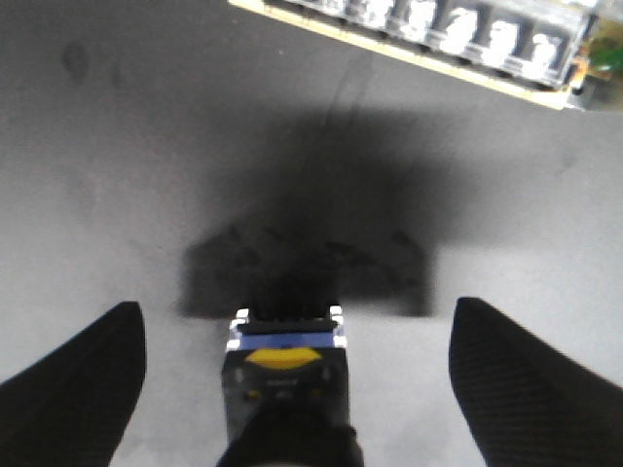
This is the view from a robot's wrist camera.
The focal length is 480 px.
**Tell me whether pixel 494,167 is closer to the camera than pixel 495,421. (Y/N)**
N

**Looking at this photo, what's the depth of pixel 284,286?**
147 mm

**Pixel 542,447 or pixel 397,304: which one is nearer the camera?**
Pixel 542,447

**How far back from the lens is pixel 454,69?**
119 mm

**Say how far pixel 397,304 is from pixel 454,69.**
71 mm

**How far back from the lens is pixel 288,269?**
146 mm

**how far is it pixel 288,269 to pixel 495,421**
69 mm

